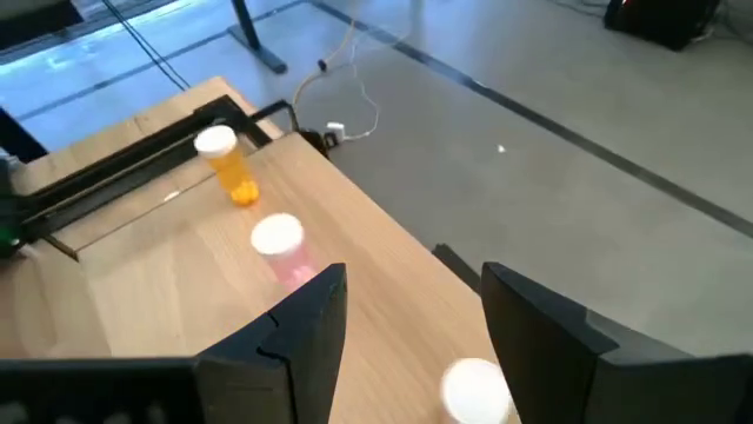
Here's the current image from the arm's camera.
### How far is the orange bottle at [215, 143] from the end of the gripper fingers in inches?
~7.8 inches

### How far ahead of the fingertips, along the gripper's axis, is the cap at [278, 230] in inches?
~3.6 inches

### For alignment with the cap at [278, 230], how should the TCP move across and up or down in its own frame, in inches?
2.6 inches to the left, 1.0 inches down

